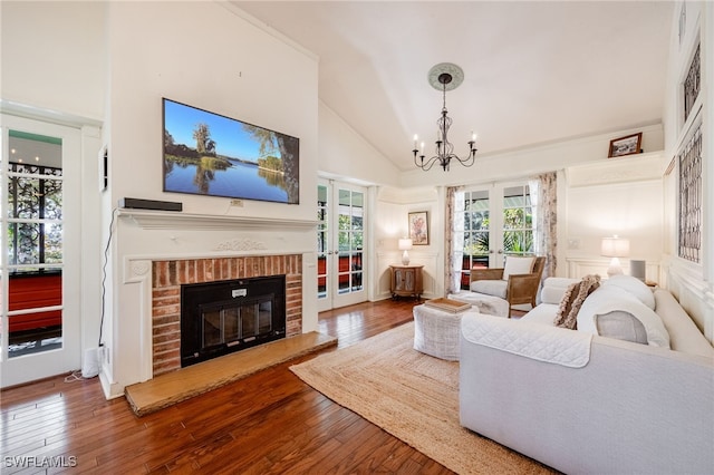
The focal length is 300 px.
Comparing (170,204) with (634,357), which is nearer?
(634,357)

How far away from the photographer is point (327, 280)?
4809mm

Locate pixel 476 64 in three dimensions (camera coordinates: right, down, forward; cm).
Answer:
(132, -191, 332)

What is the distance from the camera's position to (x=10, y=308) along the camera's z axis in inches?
91.4

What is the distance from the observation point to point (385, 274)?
571 cm

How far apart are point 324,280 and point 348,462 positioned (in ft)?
10.8

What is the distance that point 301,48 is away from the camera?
11.1 ft

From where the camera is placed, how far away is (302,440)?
173 cm

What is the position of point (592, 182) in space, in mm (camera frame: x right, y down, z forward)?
(3223, -754, 4117)

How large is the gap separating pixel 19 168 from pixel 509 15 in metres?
4.30

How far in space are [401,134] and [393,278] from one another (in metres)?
2.55

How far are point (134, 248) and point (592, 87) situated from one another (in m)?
4.86

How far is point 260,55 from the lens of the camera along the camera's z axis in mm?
3074

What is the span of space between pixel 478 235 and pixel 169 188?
4572 mm

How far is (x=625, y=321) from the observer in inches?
56.0

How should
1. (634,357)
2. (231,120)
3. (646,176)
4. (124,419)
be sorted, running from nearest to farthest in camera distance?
(634,357) → (124,419) → (231,120) → (646,176)

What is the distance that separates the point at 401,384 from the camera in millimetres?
2355

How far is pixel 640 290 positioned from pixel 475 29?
263 centimetres

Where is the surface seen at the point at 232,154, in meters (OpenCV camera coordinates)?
(-1.16, -0.77, 2.81)

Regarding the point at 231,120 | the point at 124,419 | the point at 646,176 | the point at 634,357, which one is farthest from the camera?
the point at 646,176

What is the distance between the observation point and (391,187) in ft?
18.9

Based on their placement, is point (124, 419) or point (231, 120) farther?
point (231, 120)

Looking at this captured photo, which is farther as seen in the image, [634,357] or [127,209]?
[127,209]
